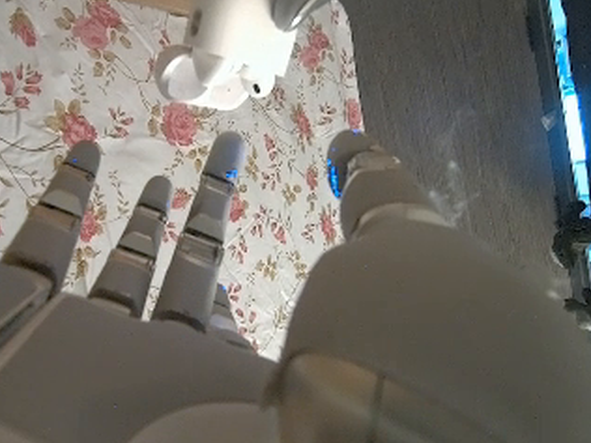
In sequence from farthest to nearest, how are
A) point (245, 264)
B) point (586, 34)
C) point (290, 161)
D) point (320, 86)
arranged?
1. point (586, 34)
2. point (320, 86)
3. point (290, 161)
4. point (245, 264)

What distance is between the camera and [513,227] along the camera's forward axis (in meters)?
1.846

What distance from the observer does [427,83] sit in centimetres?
191.2

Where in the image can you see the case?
(227, 42)

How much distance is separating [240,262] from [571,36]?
1568 millimetres

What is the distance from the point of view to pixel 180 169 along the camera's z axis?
73.5cm

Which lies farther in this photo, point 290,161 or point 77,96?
point 290,161

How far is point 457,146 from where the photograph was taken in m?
1.907

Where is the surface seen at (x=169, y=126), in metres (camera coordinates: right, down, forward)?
(-0.230, -0.160, 0.723)

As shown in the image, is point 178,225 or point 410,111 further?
point 410,111

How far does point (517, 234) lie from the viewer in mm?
1844

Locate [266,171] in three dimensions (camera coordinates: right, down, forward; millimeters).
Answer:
(-69, -102, 915)

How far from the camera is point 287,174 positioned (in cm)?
97.1

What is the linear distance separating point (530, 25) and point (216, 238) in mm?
1931

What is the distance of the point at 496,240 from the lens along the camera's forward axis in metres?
1.878

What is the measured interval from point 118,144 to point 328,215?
1.899 ft

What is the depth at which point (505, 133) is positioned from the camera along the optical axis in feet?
5.953

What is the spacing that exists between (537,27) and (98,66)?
65.63 inches
